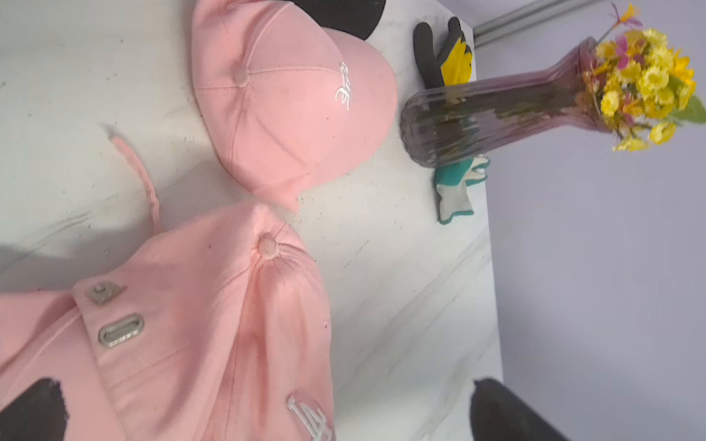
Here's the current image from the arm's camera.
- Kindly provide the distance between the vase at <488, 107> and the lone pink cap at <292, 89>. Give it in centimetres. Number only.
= 28.7
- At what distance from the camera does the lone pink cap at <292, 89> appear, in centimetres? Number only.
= 32.9
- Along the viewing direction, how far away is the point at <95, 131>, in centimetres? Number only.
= 26.8
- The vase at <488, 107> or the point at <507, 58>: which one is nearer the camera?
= vase at <488, 107>
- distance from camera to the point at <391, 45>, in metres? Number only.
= 0.586
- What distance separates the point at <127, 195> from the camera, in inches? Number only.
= 11.2
